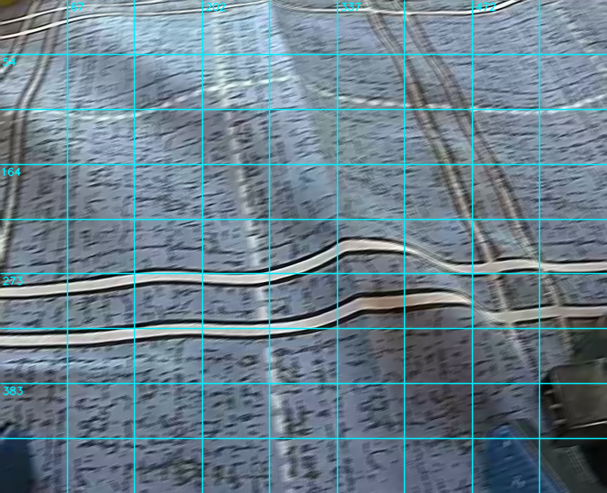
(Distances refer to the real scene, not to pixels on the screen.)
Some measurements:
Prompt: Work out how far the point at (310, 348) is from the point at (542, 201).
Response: 9.3 centimeters

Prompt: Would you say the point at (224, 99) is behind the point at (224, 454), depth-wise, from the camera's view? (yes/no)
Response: Yes

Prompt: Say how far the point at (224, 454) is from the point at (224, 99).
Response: 11.3 centimeters

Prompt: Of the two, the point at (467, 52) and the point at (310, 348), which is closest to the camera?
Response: The point at (310, 348)

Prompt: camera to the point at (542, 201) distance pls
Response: 16.4 centimeters

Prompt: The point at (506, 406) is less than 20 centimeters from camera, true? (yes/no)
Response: Yes

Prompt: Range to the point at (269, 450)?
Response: 11.1 centimeters

